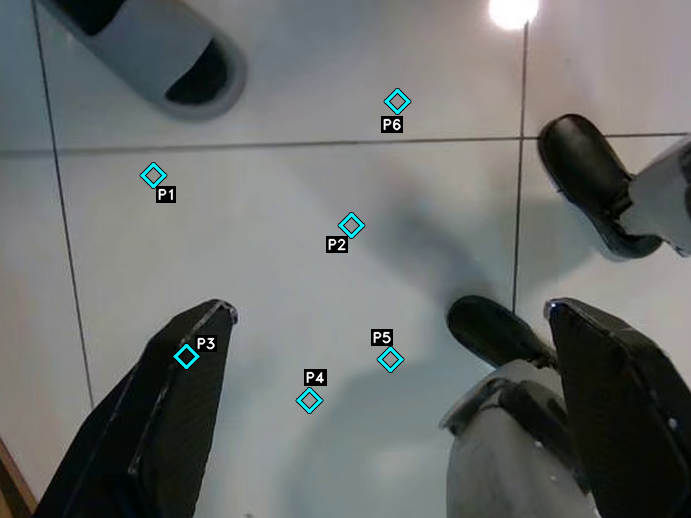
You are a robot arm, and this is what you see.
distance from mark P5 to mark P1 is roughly 35.3 centimetres
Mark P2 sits 60.5 centimetres from the camera.
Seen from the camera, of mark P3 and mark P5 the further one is mark P5.
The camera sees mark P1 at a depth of 62.1 centimetres.
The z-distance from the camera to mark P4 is 64.8 centimetres.
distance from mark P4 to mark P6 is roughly 36.7 centimetres
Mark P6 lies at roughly 57.2 centimetres from the camera.
